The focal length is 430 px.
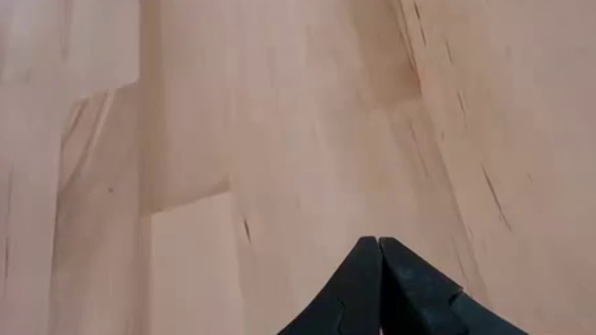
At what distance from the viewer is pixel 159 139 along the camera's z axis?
0.219m

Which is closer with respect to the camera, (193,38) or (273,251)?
(273,251)

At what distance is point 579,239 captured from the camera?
0.473 ft

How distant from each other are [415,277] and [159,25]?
8.83 inches

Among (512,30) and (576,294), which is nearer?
(576,294)

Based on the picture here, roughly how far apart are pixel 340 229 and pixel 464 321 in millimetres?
112

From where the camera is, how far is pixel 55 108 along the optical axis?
0.249 metres

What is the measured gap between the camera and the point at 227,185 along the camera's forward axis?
197 millimetres

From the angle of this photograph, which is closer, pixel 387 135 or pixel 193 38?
pixel 387 135

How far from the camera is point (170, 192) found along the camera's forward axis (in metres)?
0.205

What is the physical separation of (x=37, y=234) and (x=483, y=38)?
9.10 inches

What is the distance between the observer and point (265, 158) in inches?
7.74

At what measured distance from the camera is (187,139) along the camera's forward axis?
0.214 metres

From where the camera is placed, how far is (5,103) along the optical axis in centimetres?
26.3

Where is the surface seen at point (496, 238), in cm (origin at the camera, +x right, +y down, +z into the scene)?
(7.5, 2.7, 15.3)

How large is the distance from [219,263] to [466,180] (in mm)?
108

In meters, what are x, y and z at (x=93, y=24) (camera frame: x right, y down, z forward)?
(-0.121, -0.085, 0.269)

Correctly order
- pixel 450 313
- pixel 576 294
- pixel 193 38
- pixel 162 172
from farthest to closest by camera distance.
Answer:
1. pixel 193 38
2. pixel 162 172
3. pixel 576 294
4. pixel 450 313

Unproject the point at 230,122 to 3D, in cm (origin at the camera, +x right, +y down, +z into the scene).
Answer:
(-3.2, -2.1, 21.0)

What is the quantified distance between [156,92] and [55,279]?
102mm

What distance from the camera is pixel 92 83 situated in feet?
0.816

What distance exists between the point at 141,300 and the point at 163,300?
0.035 feet

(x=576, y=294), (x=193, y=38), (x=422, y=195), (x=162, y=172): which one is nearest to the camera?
(x=576, y=294)
